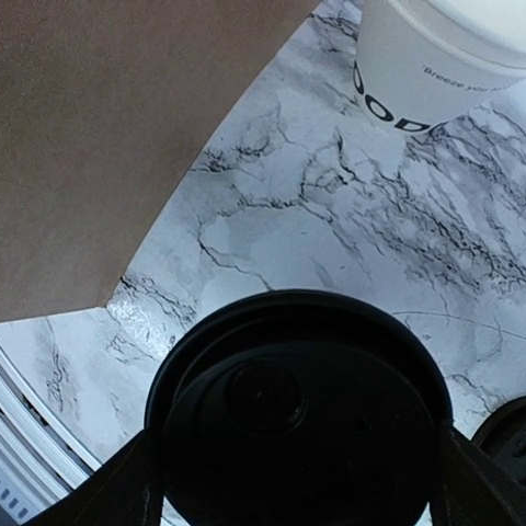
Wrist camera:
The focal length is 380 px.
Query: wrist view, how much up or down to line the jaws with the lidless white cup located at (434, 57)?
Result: 10.1cm up
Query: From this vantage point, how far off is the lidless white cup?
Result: 10.9cm
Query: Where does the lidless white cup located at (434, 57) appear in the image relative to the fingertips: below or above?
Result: above
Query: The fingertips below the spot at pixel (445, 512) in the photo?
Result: no
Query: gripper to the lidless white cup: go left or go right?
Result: right
